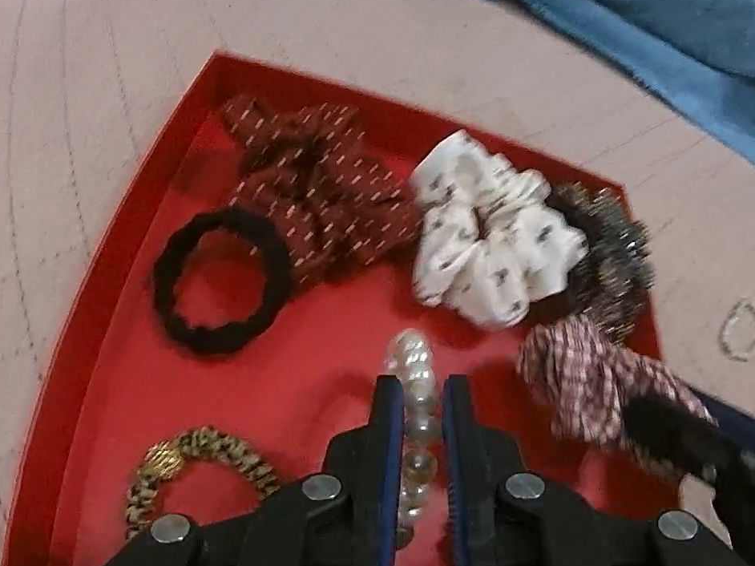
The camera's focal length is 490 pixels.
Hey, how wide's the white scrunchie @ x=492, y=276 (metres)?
0.073m

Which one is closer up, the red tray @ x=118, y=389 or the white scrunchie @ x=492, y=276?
the red tray

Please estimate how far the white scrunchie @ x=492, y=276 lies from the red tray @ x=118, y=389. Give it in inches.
6.0in

